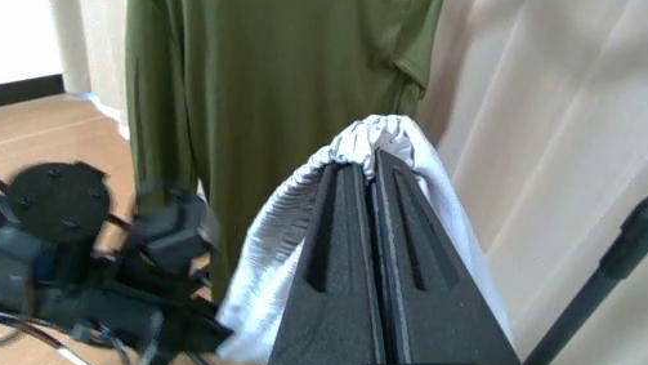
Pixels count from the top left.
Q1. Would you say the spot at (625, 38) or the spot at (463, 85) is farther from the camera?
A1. the spot at (463, 85)

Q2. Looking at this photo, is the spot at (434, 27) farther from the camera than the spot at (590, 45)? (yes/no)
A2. yes

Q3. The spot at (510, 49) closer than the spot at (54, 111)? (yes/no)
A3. yes

